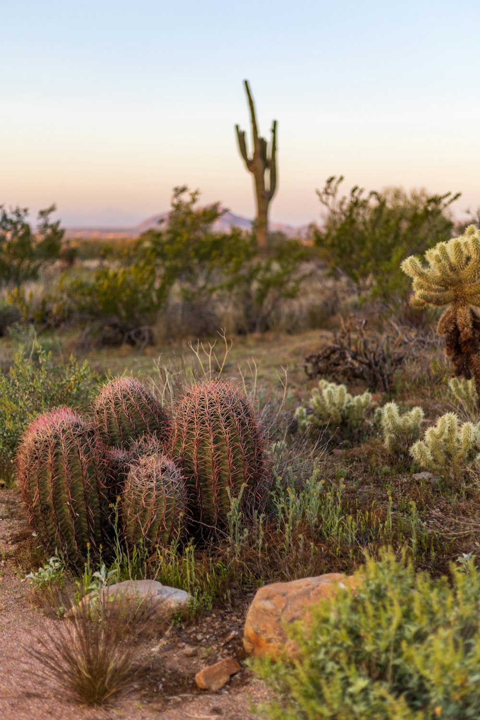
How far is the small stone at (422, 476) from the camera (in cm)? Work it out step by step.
Edges: (412, 477), (435, 477)
Physical span ≈ 17.7 cm
Span in pixels = 435 − 412 = 23 px
Focal length ≈ 610 px
Distance = focal length × physical span ÷ span in pixels = 610 × 17.7 ÷ 23 = 469.4 cm
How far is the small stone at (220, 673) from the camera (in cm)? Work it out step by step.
Edges: (197, 685), (239, 664)
Physical span ≈ 20.8 cm
Span in pixels = √((239 − 197)² + (685 − 664)²) = 47 px
Distance = focal length × physical span ÷ span in pixels = 610 × 20.8 ÷ 47 = 270.0 cm
